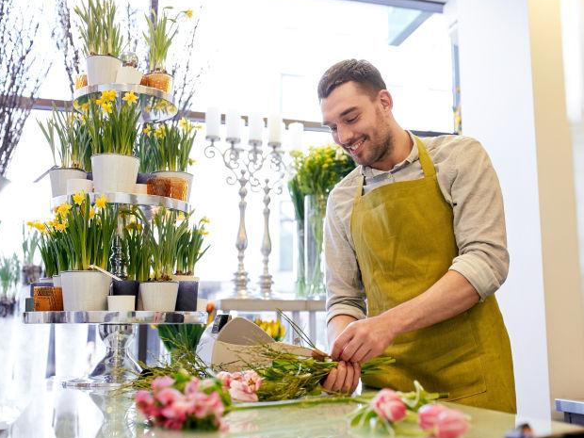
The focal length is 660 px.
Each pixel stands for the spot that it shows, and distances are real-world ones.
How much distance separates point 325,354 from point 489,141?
6.35ft

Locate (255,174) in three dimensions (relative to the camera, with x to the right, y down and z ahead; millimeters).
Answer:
(-295, -362, 5375)

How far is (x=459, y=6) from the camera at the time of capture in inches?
127

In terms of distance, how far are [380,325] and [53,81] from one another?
3443 millimetres

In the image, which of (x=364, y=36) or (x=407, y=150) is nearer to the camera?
(x=407, y=150)

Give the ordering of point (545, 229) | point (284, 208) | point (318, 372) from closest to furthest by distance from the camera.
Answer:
point (318, 372) → point (545, 229) → point (284, 208)

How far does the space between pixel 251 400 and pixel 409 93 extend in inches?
168

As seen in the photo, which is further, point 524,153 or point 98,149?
point 524,153

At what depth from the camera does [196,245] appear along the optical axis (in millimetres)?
2172

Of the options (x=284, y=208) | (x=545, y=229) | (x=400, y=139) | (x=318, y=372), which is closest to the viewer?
(x=318, y=372)

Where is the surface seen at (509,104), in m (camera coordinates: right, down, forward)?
(0.93, -0.49, 2.79)

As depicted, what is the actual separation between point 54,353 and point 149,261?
6.80ft

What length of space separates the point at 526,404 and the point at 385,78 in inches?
114

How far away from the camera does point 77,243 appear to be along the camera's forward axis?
1.92 meters

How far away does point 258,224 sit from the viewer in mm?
4170

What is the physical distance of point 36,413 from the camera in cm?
119

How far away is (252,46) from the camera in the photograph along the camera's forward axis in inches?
186

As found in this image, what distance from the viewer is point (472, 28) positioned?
3.10m

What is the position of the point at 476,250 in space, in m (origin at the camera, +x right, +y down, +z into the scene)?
(0.47, 0.08, 1.68)

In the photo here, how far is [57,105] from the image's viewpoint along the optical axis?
13.3 ft

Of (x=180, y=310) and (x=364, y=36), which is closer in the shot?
(x=180, y=310)

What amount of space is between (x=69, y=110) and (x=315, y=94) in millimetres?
2525

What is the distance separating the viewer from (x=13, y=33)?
233cm
